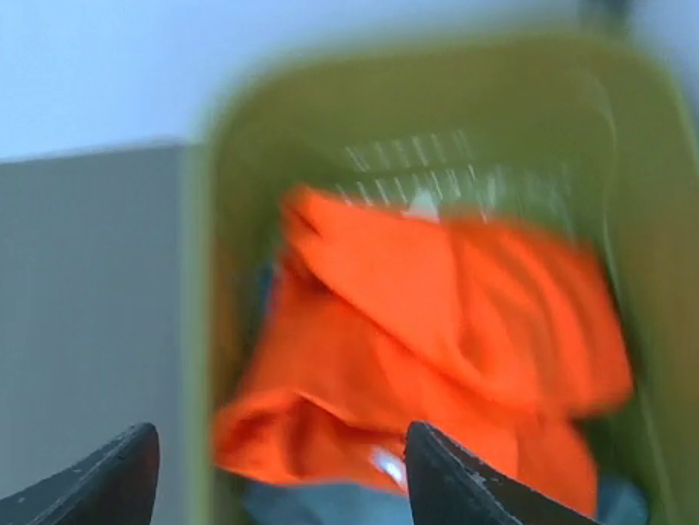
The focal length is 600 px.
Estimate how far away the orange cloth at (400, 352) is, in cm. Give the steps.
Physical size: about 23.5 cm
Endpoints: (263, 332), (631, 387)
Size in the image = sqrt((631 - 263)^2 + (387 - 332)^2) = 372 px
Depth = focal length * physical size / size in the image = 600 * 23.5 / 372 = 37.9 cm
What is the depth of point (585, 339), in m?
0.371
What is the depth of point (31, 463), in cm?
48.6
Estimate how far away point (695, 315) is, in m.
0.328
